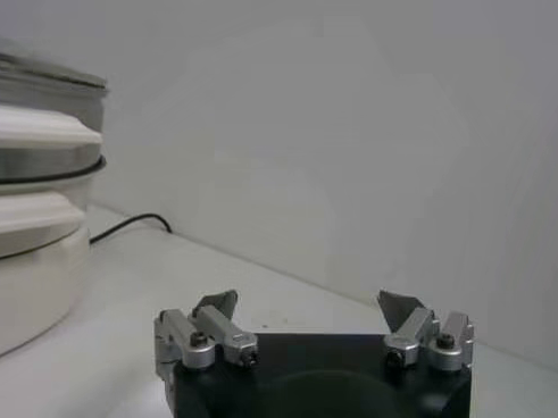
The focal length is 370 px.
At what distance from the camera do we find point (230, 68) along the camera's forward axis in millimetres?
565

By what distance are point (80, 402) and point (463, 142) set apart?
1.555 ft

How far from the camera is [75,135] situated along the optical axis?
254 mm

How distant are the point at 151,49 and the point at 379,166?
417 mm

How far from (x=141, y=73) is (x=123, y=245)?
292 millimetres

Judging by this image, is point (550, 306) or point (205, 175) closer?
point (550, 306)

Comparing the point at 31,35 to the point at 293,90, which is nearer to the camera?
the point at 293,90

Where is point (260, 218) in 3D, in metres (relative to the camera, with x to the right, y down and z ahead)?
(-0.028, 0.015, 0.579)

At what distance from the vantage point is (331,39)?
0.50 meters

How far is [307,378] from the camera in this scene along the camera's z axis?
13.3 centimetres

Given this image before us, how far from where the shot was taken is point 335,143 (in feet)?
1.70

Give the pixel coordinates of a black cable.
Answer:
[127,222]

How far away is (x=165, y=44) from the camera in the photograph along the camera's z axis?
1.986 ft

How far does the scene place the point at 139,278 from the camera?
474 mm

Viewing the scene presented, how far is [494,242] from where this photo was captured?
1.501 ft

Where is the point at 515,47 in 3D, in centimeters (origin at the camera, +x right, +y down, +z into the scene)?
(27.4, -18.8, 41.9)

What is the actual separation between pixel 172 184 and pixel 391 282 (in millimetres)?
386

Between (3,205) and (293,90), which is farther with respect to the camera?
(293,90)
